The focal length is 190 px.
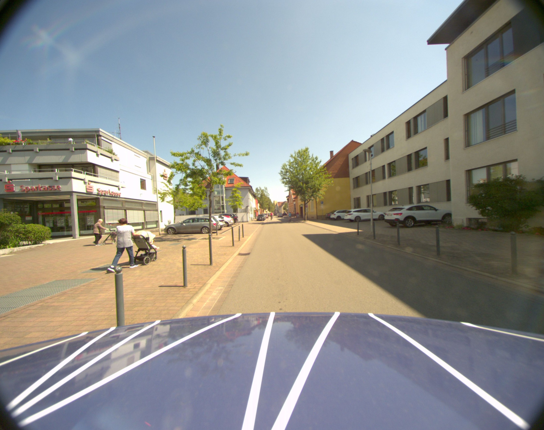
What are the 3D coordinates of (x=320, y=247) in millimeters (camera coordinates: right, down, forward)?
(2176, 1382, 8698)

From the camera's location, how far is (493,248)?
6715mm

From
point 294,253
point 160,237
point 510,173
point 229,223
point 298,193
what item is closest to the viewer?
point 294,253

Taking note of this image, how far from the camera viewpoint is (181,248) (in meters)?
9.87

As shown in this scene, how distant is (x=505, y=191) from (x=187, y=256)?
13.4 metres

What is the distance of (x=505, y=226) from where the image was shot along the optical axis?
8.38 m

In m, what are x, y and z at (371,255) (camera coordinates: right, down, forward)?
(3.58, 1.40, 6.96)

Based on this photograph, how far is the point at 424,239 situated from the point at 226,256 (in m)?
9.35

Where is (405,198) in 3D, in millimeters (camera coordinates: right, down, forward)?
(13820, -1920, 19883)

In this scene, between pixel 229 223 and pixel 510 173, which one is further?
pixel 229 223

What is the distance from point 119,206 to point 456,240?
82.5ft

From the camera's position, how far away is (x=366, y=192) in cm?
2745

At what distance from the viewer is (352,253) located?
7.35 metres

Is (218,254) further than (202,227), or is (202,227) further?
(202,227)

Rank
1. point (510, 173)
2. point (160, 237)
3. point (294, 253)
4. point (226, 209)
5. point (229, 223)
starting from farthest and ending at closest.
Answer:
point (226, 209)
point (229, 223)
point (160, 237)
point (510, 173)
point (294, 253)

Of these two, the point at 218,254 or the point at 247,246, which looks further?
the point at 247,246

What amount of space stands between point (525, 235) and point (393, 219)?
591cm

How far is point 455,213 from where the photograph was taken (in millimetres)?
11940

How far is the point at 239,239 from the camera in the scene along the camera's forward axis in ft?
42.1

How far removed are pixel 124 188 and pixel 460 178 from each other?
89.1 feet

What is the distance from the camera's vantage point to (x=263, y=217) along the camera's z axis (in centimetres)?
4120

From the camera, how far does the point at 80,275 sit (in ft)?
18.5

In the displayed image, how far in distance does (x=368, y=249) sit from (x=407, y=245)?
1.78 meters
